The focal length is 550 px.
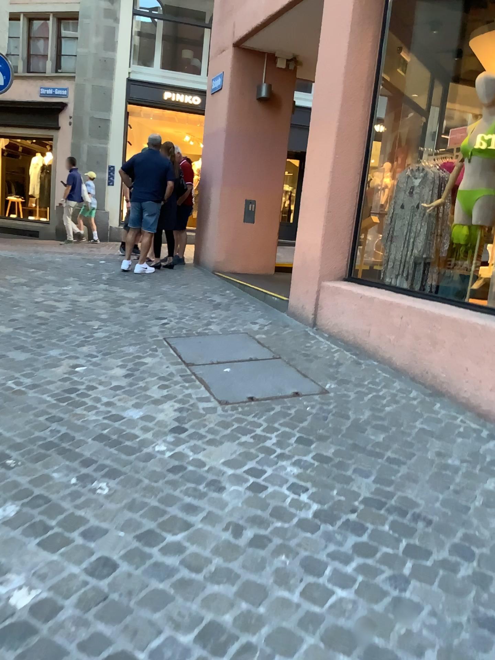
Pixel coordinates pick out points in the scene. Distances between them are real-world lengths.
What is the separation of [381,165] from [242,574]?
3.92m

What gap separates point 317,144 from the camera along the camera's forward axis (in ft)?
15.2

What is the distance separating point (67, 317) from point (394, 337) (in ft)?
9.16

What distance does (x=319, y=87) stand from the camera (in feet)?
15.0

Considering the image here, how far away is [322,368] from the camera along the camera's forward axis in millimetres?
3807

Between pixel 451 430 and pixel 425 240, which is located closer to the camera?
pixel 451 430

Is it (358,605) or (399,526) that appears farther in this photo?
(399,526)

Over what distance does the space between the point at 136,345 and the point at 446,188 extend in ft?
8.81

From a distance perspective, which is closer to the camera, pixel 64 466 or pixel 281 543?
pixel 281 543

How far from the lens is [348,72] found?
4484 mm

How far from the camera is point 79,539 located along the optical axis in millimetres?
1848

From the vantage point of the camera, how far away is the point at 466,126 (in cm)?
386

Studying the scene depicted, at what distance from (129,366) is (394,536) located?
218 cm

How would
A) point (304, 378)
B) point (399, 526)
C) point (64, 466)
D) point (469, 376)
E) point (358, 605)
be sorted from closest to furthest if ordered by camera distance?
1. point (358, 605)
2. point (399, 526)
3. point (64, 466)
4. point (469, 376)
5. point (304, 378)

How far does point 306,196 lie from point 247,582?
370 cm

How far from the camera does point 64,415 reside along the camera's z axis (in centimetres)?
284

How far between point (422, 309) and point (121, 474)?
2255mm

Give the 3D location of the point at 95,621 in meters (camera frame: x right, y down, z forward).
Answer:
(-0.42, 0.82, 1.50)

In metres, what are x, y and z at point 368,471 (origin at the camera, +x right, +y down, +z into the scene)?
(0.54, 0.66, 2.43)

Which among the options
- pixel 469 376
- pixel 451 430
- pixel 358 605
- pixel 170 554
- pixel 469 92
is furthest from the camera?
pixel 469 92

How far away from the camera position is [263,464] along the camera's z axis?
244 cm

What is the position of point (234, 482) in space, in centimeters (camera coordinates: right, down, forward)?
(-5, 66, 228)

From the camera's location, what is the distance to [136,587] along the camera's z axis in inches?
64.3
